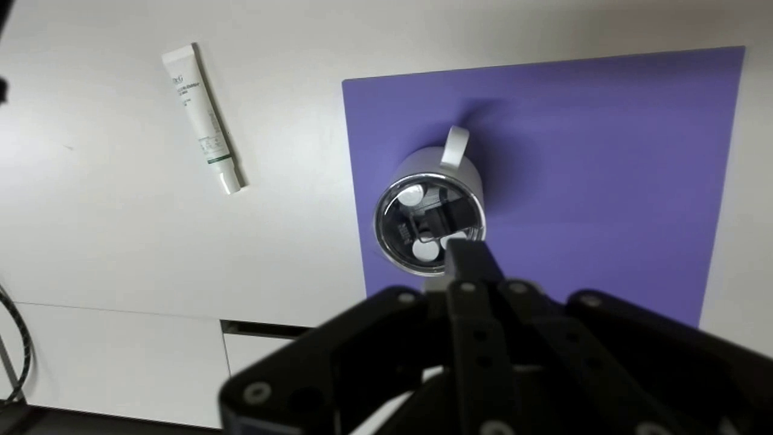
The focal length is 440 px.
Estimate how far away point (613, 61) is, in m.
0.36
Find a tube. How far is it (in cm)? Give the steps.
Position in the image: (178, 59)
Endpoints: (176, 50), (231, 193)
Size in the image = sqrt((231 - 176)**2 + (193 - 50)**2) = 153 px
Physical size ~ 14.1 cm
Depth = focal length * physical size / size in the image = 440 * 14.1 / 153 = 40.5 cm
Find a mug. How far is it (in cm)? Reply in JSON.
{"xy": [430, 212], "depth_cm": 33.6}
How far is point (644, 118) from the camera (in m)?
0.37
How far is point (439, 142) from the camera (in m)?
0.41
